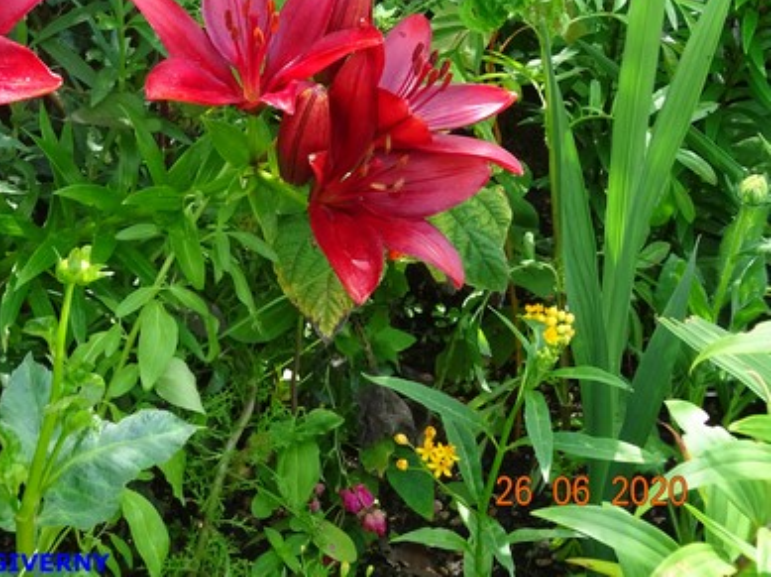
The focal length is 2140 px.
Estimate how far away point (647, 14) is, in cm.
124.5
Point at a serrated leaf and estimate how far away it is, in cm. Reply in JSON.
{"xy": [310, 278], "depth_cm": 112.9}
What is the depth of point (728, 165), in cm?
147.1
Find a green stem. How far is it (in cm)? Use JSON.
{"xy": [44, 439], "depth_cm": 106.0}
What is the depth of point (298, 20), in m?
1.11
